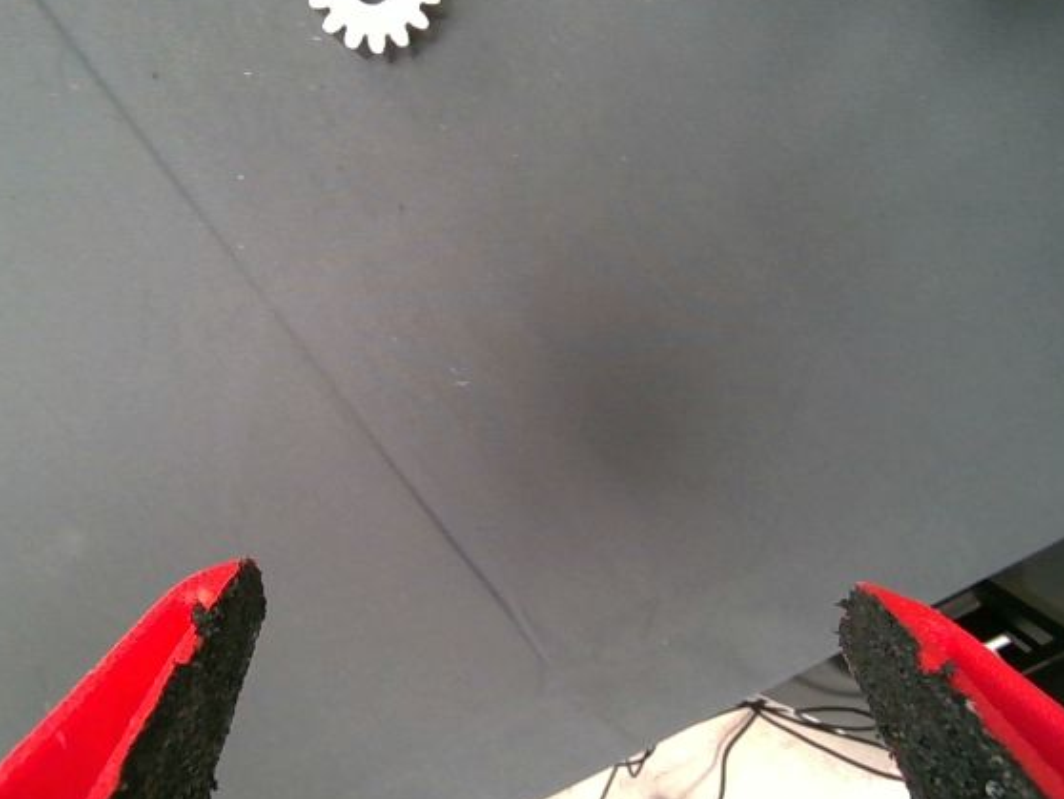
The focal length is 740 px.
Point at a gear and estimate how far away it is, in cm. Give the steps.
Position in the image: (382, 21)
Endpoints: (311, 4), (433, 4)
Span in pixels = 433 - 311 = 122 px
Physical span ≈ 3.8 cm
Depth = focal length * physical span / span in pixels = 740 * 3.8 / 122 = 23.0 cm
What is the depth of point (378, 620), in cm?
31.7
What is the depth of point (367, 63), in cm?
25.2
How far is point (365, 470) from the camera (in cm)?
29.7
